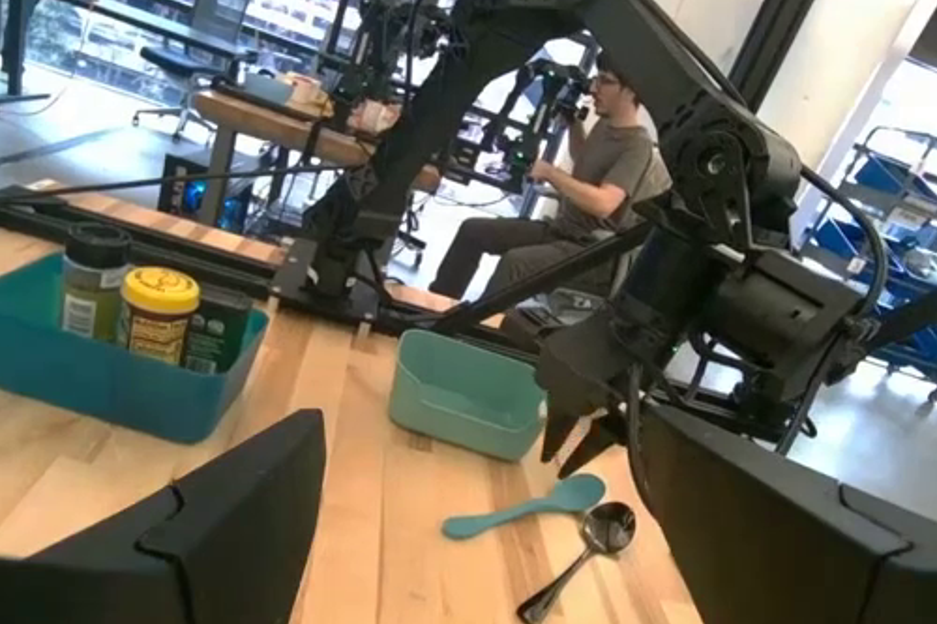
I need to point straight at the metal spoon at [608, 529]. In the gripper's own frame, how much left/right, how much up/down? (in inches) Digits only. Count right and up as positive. (5.1, -10.7)
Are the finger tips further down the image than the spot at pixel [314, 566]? no
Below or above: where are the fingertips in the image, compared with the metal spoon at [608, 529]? above
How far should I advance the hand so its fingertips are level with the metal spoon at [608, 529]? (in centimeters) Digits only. 32.0
